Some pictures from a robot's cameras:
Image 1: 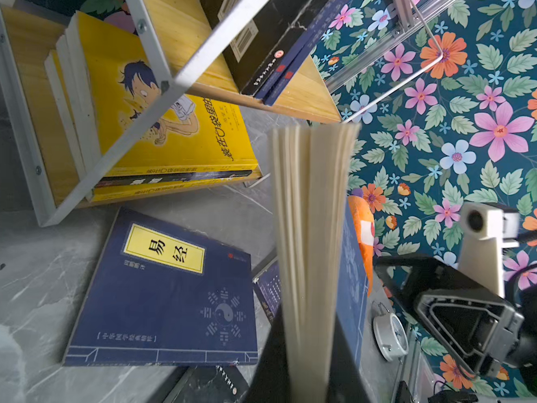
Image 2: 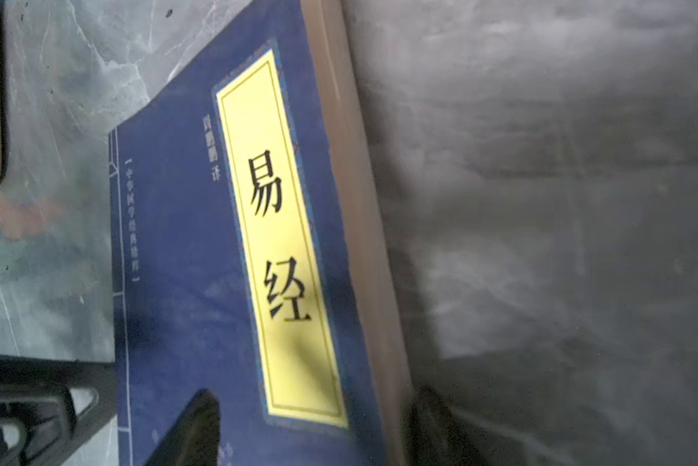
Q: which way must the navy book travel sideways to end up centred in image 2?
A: right
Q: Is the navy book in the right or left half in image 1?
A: left
